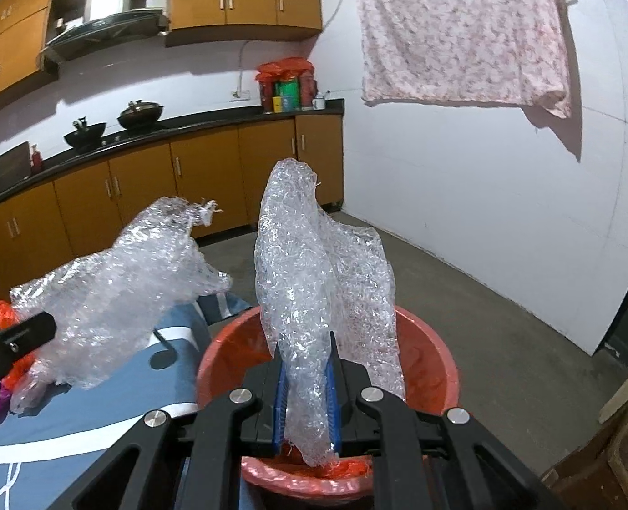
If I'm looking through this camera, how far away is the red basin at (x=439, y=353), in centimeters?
27.3 cm
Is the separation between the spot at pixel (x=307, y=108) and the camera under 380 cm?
Yep
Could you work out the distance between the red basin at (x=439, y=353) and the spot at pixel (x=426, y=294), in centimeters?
97.2 cm
